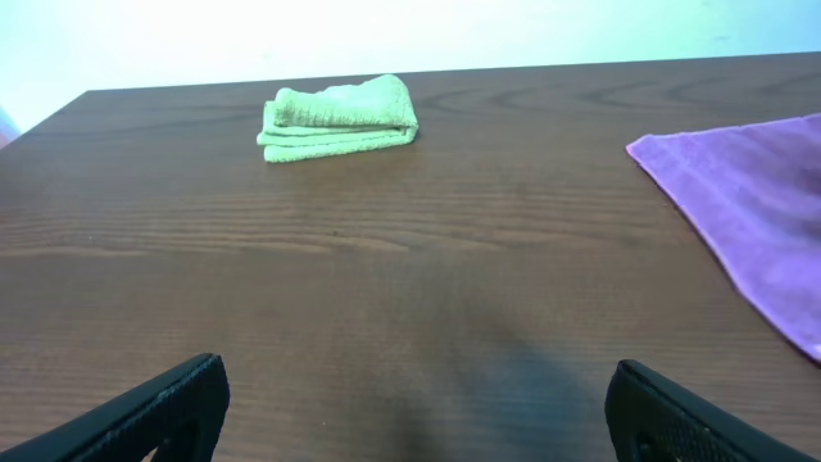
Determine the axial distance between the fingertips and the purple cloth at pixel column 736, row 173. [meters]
I'd say 0.28 m.
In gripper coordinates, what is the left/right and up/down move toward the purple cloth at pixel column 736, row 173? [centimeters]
The alignment correction needed for the purple cloth at pixel column 736, row 173 in the gripper frame is 29 cm to the right and 4 cm down.
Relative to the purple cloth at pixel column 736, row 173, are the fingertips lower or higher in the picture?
The fingertips are lower in the picture.
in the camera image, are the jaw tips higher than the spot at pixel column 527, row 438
Yes.
